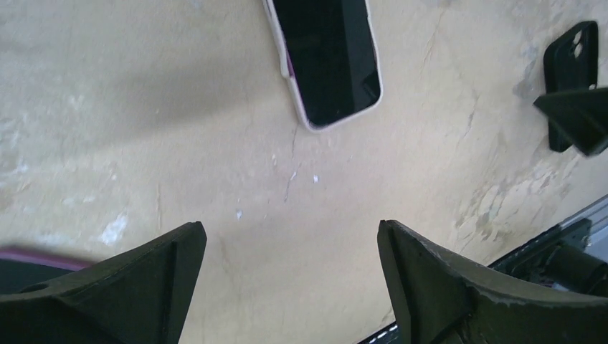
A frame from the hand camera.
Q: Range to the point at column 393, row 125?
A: 284 mm
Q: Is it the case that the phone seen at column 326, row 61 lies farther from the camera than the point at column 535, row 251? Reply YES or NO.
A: NO
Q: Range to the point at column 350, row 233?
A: 305 mm
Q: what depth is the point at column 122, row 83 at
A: 185 mm
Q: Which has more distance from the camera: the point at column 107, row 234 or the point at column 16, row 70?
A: The point at column 107, row 234
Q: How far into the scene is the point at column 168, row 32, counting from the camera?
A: 187 mm
